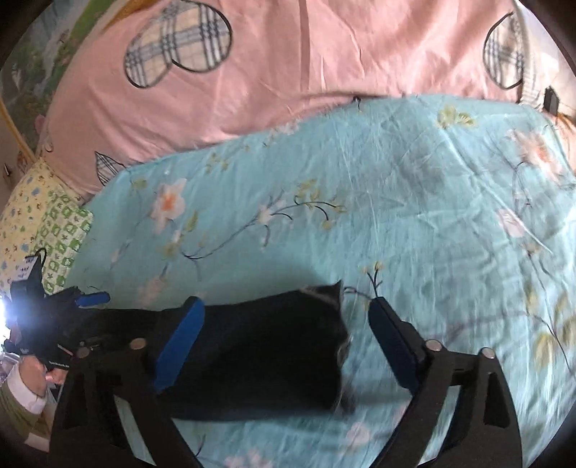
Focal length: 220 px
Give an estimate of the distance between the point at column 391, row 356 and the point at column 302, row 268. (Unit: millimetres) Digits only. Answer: 106
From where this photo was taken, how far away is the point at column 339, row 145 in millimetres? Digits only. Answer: 234
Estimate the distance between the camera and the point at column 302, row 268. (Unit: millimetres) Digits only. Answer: 176
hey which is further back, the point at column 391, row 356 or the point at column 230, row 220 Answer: point at column 230, row 220
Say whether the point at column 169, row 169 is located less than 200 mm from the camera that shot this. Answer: No
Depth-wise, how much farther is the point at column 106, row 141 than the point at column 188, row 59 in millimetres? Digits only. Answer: 112
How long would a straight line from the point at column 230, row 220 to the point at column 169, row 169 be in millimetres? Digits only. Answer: 224
